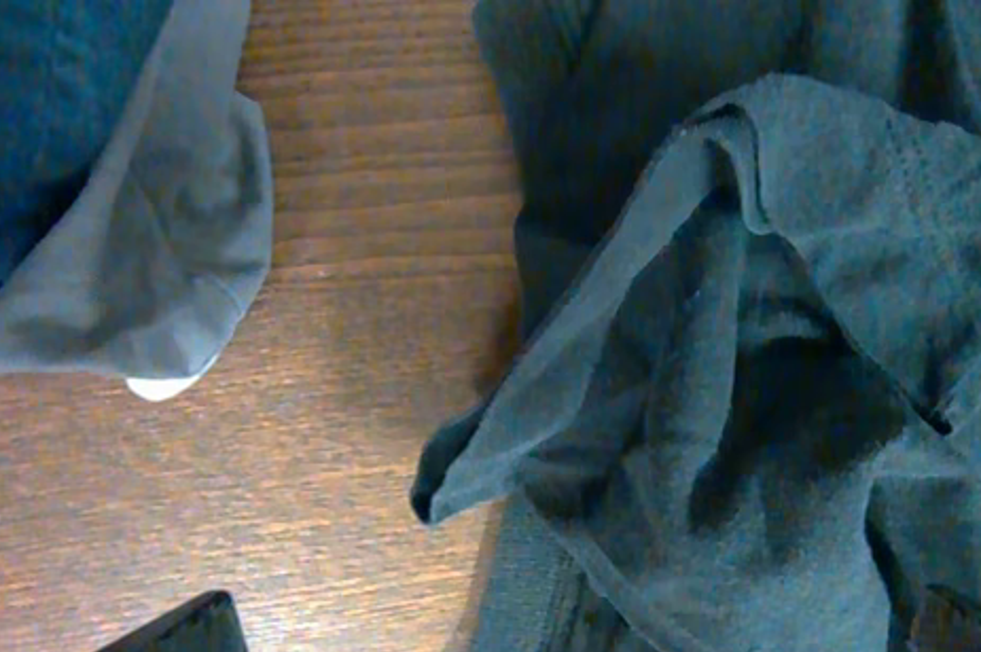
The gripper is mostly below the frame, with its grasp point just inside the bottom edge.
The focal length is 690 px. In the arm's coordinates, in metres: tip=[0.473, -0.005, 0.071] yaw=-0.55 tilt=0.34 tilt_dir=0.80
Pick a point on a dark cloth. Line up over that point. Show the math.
Dark cloth: at (880, 382)
Going straight down, the gripper lands at: (556, 487)
Gap right in the picture: about 0.076 m
Gap up in the picture: about 0.025 m
Picture right, in the arm's axes = (cos(yaw), sin(yaw)) = (cos(-0.55), sin(-0.55)) = (0.853, -0.523)
Picture up, in the arm's axes = (-sin(yaw), cos(yaw)) = (0.523, 0.853)
Move = gap right * picture right + gap up * picture up = 0.076 * (0.853, -0.523) + 0.025 * (0.523, 0.853) = (0.078, -0.018) m
Target = tip + move = (0.473, -0.005) + (0.078, -0.018) = (0.551, -0.023) m
Distance to move = sqrt(0.078^2 + (-0.018)^2) = 0.080 m
Lined up before moving (within 0.02 m)? 0.080 >= 0.02, so no
